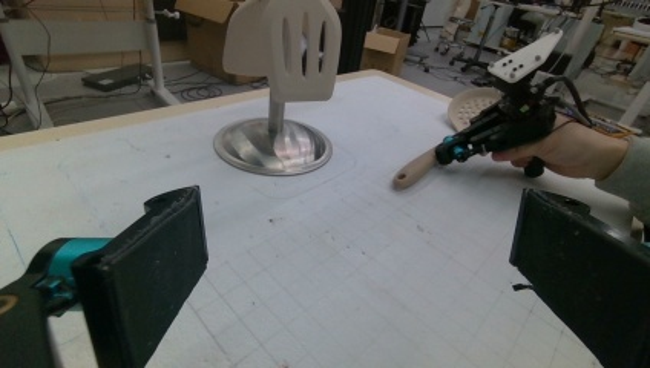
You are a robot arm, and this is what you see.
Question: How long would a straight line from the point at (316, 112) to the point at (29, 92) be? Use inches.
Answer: Roughly 64.5 in in a straight line.

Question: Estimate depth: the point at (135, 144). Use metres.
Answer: Roughly 0.384 m.

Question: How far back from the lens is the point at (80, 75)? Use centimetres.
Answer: Approximately 200.9 cm.

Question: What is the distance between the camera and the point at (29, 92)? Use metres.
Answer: It's roughly 1.478 m from the lens.

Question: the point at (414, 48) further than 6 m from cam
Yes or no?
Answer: No

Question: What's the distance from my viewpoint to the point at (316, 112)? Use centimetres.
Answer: The depth is 53.7 cm.

